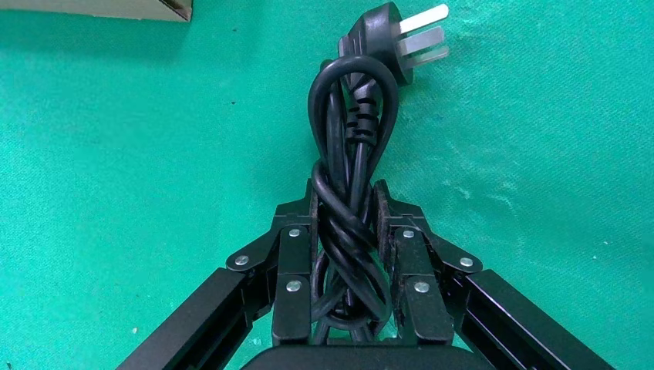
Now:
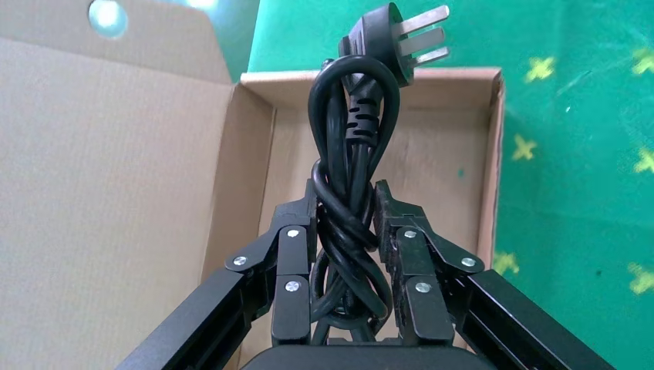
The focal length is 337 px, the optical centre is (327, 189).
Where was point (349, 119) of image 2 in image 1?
moved
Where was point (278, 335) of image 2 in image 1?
on the gripper
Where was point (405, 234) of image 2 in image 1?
on the gripper
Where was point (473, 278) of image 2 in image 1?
on the gripper
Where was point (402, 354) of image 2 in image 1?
on the gripper
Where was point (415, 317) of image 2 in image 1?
on the gripper
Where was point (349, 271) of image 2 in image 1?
moved
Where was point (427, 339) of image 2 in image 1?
on the gripper
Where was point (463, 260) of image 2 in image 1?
on the gripper
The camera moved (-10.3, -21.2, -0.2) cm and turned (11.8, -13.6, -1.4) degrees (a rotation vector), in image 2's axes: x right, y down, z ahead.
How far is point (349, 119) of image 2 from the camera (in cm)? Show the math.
Match in image 1: it moved, so can't triangulate
Depth by eye ≈ 14.2 cm
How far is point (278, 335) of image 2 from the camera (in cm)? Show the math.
Match in image 1: it moves with the camera, so can't triangulate
Depth by eye ≈ 8.0 cm
